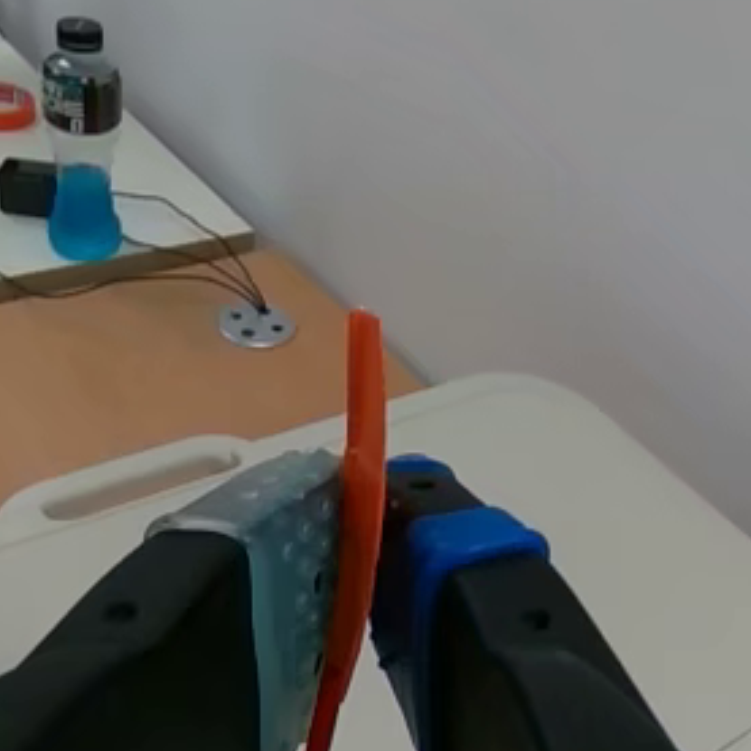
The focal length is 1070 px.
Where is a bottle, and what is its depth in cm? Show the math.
Position in the image: (82, 85)
Edges: (82, 17), (82, 261)
Span in pixels = 261 - 17 = 244 px
Physical span ~ 23.1 cm
Depth = focal length * physical span / span in pixels = 1070 * 23.1 / 244 = 101.3 cm
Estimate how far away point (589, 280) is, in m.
0.831
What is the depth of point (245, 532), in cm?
10.1
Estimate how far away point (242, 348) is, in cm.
101.1
